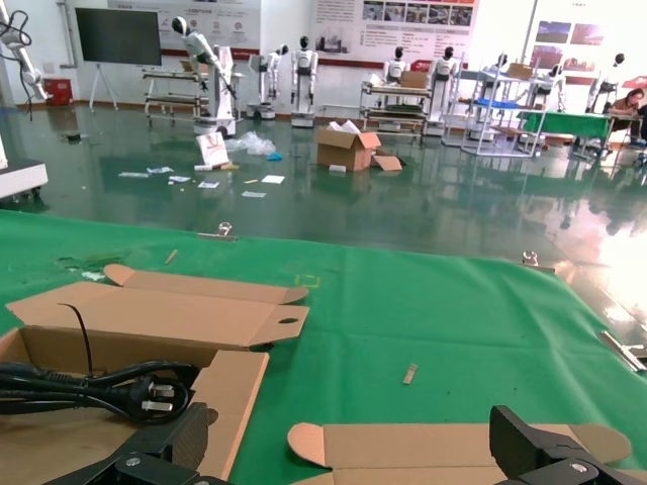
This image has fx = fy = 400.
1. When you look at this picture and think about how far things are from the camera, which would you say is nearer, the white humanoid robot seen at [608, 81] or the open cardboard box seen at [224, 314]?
open cardboard box
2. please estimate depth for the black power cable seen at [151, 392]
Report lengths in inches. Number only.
14.2
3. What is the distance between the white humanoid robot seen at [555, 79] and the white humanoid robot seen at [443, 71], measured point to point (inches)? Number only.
52.7
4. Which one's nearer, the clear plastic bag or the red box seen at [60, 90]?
clear plastic bag
